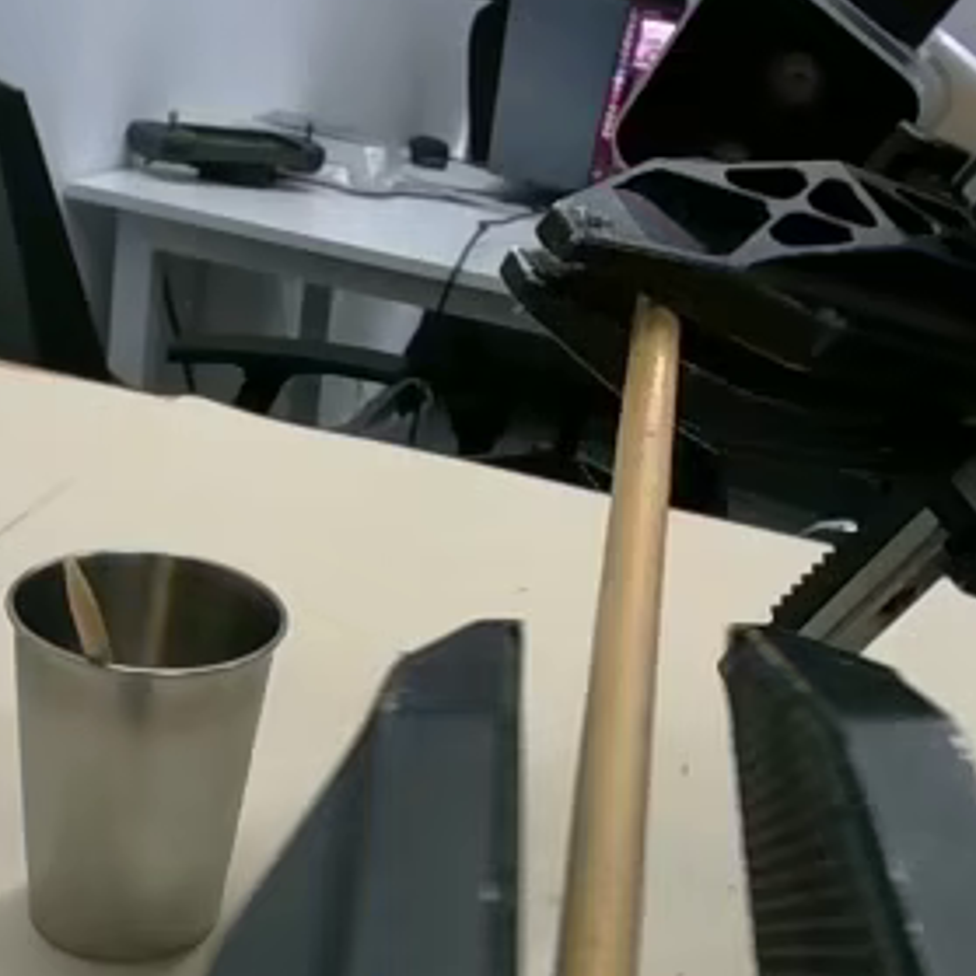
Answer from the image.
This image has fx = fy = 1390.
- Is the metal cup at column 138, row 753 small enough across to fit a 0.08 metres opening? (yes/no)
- yes
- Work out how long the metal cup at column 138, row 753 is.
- 10.1 centimetres
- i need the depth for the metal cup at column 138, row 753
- 31.2 centimetres
